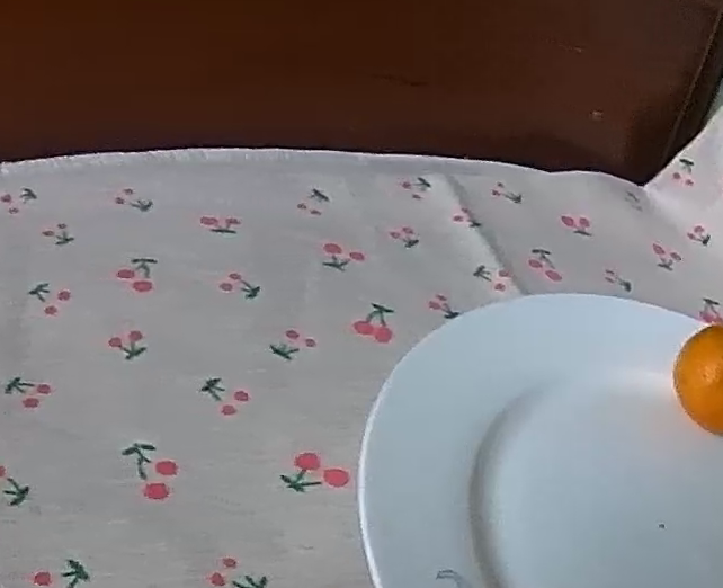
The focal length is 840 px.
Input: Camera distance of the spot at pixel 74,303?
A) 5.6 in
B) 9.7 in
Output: B
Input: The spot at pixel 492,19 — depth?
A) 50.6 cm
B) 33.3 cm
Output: B
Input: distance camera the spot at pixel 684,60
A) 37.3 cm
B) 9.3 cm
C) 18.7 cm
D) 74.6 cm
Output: A
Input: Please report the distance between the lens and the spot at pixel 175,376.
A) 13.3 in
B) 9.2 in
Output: B
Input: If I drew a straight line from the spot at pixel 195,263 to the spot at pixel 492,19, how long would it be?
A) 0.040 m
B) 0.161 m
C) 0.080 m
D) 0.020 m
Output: B
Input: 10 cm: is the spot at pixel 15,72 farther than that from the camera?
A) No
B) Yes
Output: B
